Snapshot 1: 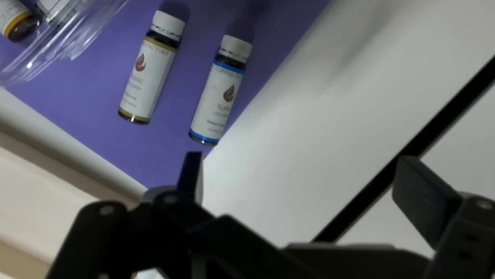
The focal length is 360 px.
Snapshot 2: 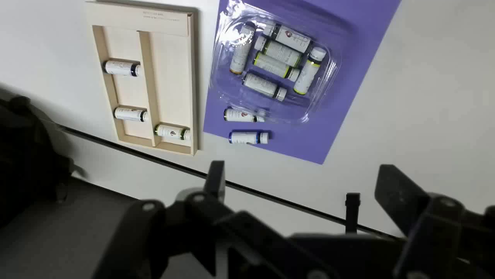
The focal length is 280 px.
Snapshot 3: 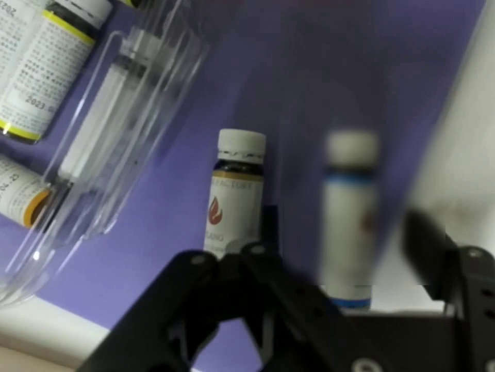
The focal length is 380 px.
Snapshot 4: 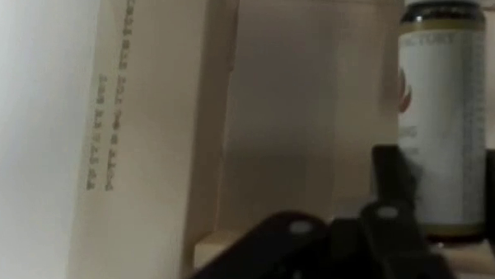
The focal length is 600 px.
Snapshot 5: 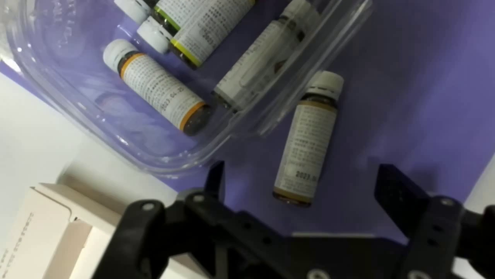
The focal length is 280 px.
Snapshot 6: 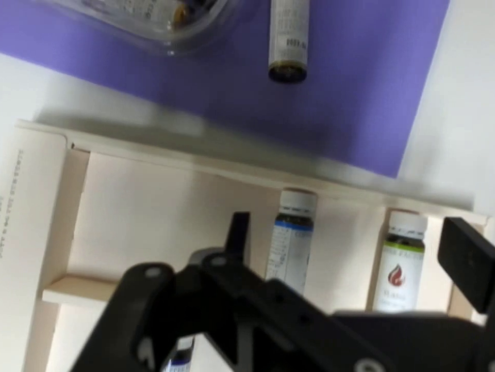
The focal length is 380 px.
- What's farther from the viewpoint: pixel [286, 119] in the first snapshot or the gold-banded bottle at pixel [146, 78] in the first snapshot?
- pixel [286, 119] in the first snapshot
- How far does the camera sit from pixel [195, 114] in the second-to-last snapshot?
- roughly 17.5 centimetres
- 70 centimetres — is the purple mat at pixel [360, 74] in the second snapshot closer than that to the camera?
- yes
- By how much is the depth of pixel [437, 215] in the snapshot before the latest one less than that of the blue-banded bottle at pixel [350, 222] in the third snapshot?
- 5.4 centimetres
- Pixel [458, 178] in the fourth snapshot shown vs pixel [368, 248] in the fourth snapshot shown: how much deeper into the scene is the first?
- roughly 3.4 centimetres
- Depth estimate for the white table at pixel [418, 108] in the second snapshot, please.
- roughly 48.6 centimetres
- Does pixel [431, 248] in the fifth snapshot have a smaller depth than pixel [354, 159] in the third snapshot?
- yes
